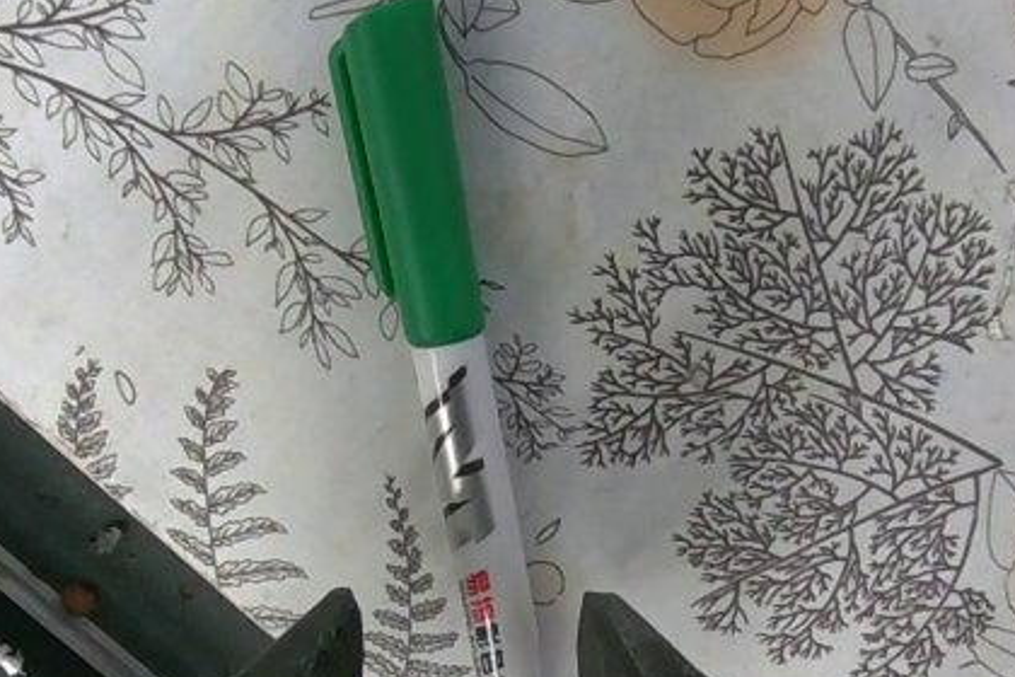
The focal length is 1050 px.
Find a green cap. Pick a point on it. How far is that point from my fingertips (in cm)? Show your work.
Where the fingertips would meet: pixel (473, 617), depth ≈ 14.9 cm
Green cap: pixel (387, 64), depth ≈ 12.4 cm
Ahead = object depth − fingertip depth = 12.4 − 14.9 = -2.5 cm
Right of the fingertips ≈ -1.0 cm
Down from the fingertips ≈ -6.9 cm
Distance = √(ahead² + right² + down²) = √((-2.5)² + (-1.0)² + (-6.9)²) = 7.4 cm
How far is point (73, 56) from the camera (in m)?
0.136
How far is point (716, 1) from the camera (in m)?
0.128
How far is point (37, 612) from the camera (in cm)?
17.4
